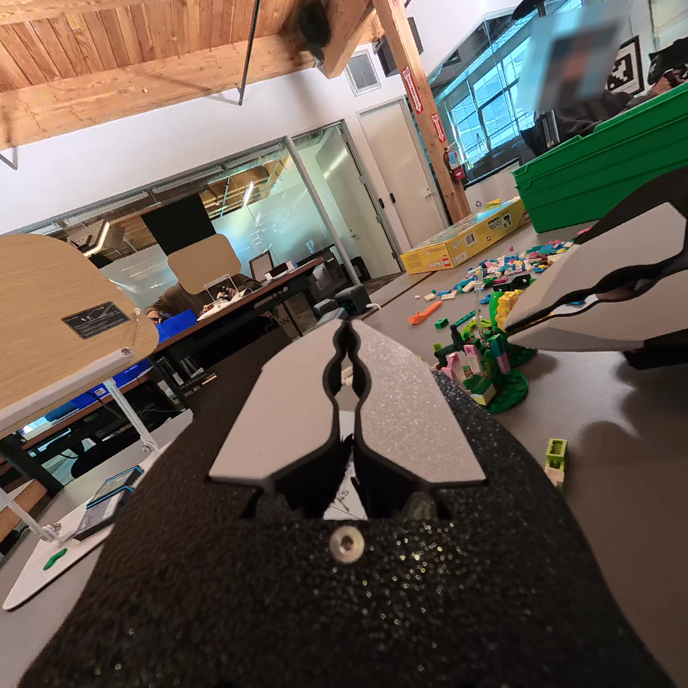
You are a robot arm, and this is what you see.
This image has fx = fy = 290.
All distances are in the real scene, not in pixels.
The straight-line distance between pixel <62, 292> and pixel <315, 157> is 4.86 m.
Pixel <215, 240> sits 1.59 m from the camera.
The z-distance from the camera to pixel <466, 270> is 0.59 m.
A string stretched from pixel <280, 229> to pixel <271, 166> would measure 0.86 m.
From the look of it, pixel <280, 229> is 4.04 m from the camera.
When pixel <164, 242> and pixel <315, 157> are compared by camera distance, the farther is pixel <315, 157>.
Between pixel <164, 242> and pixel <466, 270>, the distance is 1.50 m.
